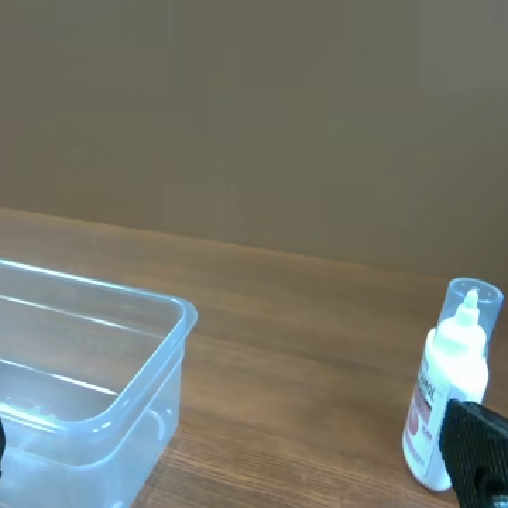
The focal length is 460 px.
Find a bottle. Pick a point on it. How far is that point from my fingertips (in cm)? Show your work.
Where the fingertips would meet: pixel (233, 420), depth: about 9.5 cm
Bottle: pixel (453, 376), depth: about 26.6 cm
Forward = object depth - fingertip depth = 26.6 - 9.5 = 17.1 cm
Right of the fingertips: about 12.8 cm
Down from the fingertips: about 3.7 cm
Distance = sqrt(forward^2 + right^2 + down^2) = sqrt(17.1^2 + 12.8^2 + 3.7^2) = 21.7 cm
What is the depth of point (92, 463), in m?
0.219
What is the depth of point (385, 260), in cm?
61.3
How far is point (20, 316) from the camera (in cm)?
37.0
